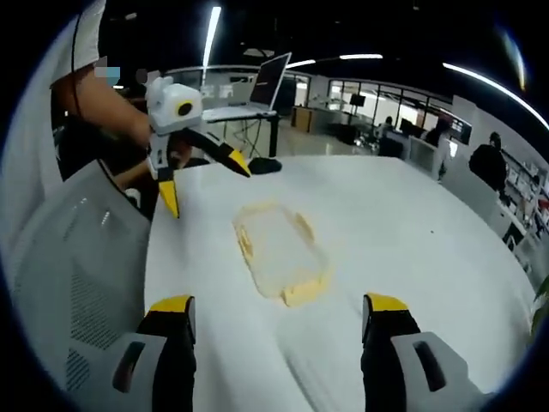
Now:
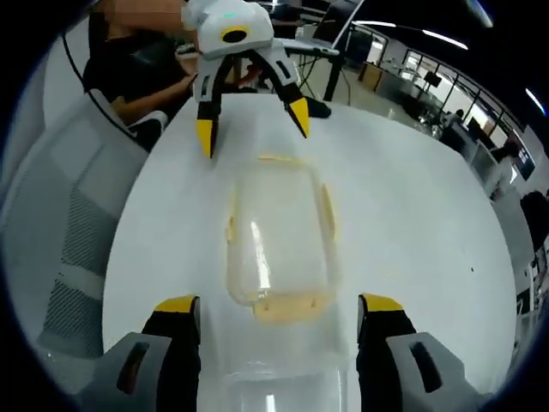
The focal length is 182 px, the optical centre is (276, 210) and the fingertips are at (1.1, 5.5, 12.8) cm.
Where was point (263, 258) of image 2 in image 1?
[275, 268]
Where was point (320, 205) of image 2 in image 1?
[298, 226]
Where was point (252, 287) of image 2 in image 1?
[275, 286]
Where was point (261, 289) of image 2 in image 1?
[282, 287]
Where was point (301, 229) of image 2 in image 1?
[291, 244]
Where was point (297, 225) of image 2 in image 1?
[287, 242]
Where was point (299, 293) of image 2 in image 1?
[307, 280]
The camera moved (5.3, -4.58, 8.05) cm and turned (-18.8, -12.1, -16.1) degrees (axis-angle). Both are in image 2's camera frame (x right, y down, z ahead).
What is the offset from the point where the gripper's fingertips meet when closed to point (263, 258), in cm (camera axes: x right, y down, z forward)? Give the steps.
In image 1: (275, 268)
Lens distortion: small
With the camera's turn undone = (275, 268) rotated by (18.8, 12.1, 16.1) degrees = (305, 210)
Parallax in y = 210 − 258 = -48 px
Pixels from centre = 210 − 210 = 0 px
Depth = (focal length × move down − pixels from centre × move ahead) / parallax = (182 × (-4.58) − 0 × 8.05) / (-48) = (-833.56 − 0) / (-48) = -833.56 / (-48) = 17.4 cm
Right of the camera = (x − centre x) × depth / focal length = (263 − 276) × 17.4 / 182 = -1.2 cm
Down from the camera = (y − centre y) × depth / focal length = (258 − 210) × 17.4 / 182 = 4.6 cm
From the fingertips = (right, down, depth) − fingertips = (-1.2, 4.6, 17.4) − (1.1, 5.5, 12.8) = (-2.3, -0.9, 4.6) cm
Between the fingers? no
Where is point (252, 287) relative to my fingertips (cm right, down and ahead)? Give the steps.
In image 1: (275, 286)
Lens distortion: small
With the camera's turn undone = (275, 286) rotated by (18.8, 12.1, 16.1) degrees = (301, 226)
Parallax in y = 226 − 287 = -61 px
Pixels from centre = 226 − 210 = 16 px
Depth = (focal length × move down − pixels from centre × move ahead) / parallax = (182 × (-4.58) − 16 × 8.05) / (-61) = (-833.56 − 128.8) / (-61) = -962.36 / (-61) = 15.8 cm
Right of the camera ≈ -2.3 cm
Down from the camera ≈ 7.1 cm
From the fingertips = (right, down, depth) − fingertips = (-2.3, 7.1, 15.8) − (1.1, 5.5, 12.8) = (-3.4, 1.6, 3.0) cm
Between the fingers? no
